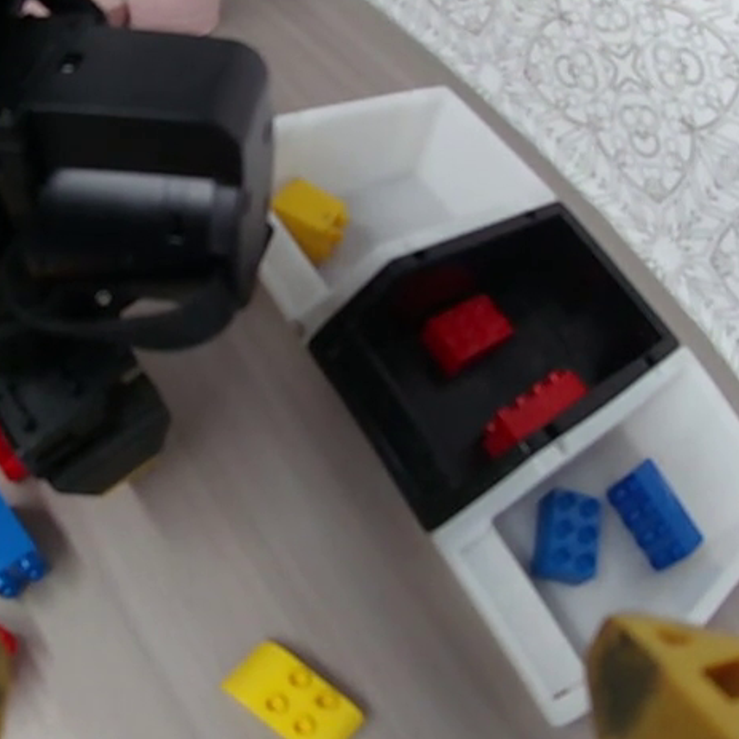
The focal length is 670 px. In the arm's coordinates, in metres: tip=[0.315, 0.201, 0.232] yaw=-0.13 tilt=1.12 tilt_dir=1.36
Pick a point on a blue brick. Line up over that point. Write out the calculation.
Blue brick: pixel (650, 509)
Spot straight below the gripper: (232, 726)
Offset right in the picture ≈ 0.230 m
Offset up in the picture ≈ 0.102 m
Picture right, in the arm's axes = (cos(yaw), sin(yaw)) = (cos(-0.13), sin(-0.13)) = (0.992, -0.130)
Picture up, in the arm's axes = (-sin(yaw), cos(yaw)) = (0.130, 0.992)
Move = offset right × picture right + offset up × picture up = 0.230 × (0.992, -0.130) + 0.102 × (0.130, 0.992) = (0.241, 0.071) m
Target = tip + move = (0.315, 0.201) + (0.241, 0.071) = (0.556, 0.272) m
Distance to move = √(0.241² + 0.071²) = 0.251 m
Already lined up (within 0.02 m)? 0.251 ≥ 0.02, so no
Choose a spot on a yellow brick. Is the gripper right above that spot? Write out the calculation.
Yellow brick: pixel (300, 706)
Spot straight below the gripper: (232, 726)
Offset right in the picture ≈ 0.030 m
Offset up in the picture ≈ 0.010 m
Picture right, in the arm's axes = (cos(yaw), sin(yaw)) = (cos(-0.13), sin(-0.13)) = (0.992, -0.130)
Picture up, in the arm's axes = (-sin(yaw), cos(yaw)) = (0.130, 0.992)
Move = offset right × picture right + offset up × picture up = 0.030 × (0.992, -0.130) + 0.010 × (0.130, 0.992) = (0.031, 0.006) m
Target = tip + move = (0.315, 0.201) + (0.031, 0.006) = (0.346, 0.207) m
Distance to move = √(0.031² + 0.006²) = 0.032 m
Lined up (within 0.02 m)? 0.032 ≥ 0.02, so no
